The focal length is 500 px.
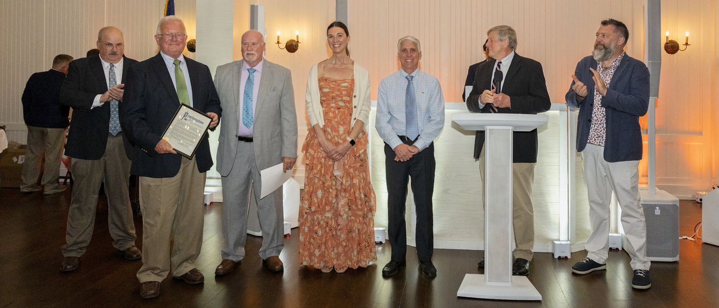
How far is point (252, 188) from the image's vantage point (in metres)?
4.66

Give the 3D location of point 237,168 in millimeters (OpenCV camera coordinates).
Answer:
(-826, 98, 3379)

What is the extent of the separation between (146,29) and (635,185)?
26.6 feet

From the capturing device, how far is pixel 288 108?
11.3 feet

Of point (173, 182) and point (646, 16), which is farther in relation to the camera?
point (646, 16)

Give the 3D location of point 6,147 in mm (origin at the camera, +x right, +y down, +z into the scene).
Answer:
(-5317, -101, 7496)

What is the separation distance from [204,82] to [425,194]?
1622 millimetres

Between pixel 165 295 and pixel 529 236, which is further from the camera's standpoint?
pixel 529 236

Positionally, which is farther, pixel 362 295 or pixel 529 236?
pixel 529 236

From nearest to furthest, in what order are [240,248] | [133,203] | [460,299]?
[460,299], [240,248], [133,203]

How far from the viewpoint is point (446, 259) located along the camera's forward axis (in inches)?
149

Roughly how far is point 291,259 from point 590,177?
2229mm

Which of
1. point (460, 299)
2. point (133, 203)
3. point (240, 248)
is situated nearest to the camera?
point (460, 299)

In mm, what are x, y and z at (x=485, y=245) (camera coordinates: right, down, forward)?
(737, 539, 2912)

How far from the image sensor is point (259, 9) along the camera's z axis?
14.3 feet

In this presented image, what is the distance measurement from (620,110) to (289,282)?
238 centimetres

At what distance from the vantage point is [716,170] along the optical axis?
22.5ft

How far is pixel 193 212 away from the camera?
3156 mm

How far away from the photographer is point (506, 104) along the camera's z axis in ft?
10.5

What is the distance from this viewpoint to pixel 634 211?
128 inches

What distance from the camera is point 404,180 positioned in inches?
133

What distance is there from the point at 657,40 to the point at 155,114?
12.7 feet

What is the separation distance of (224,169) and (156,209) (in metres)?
0.55
